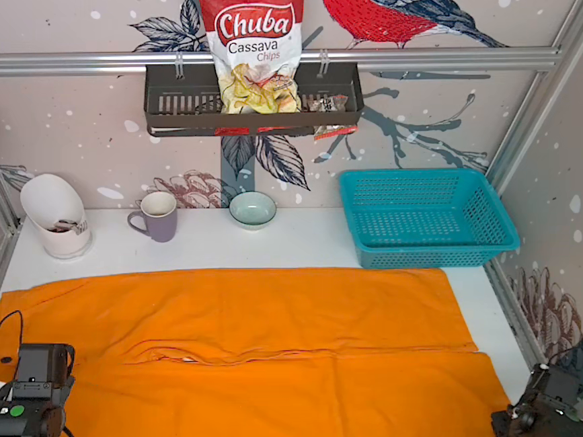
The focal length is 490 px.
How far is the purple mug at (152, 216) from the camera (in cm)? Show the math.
Actual size ≈ 12.0 cm
Opposite edges: (152, 190), (152, 241)
Apparent size = 241 − 190 = 51 px
Depth = focal length × actual size ÷ apparent size = 490 × 12.0 ÷ 51 = 115.3 cm
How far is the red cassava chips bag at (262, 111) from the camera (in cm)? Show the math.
Actual size ≈ 14.4 cm
Opposite edges: (222, 111), (301, 111)
Apparent size = 301 − 222 = 79 px
Depth = focal length × actual size ÷ apparent size = 490 × 14.4 ÷ 79 = 89.3 cm
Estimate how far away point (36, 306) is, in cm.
106.8
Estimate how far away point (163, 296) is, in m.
1.076
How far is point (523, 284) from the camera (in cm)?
109.6
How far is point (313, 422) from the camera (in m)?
0.897
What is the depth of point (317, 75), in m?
0.946
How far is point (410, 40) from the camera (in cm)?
96.2
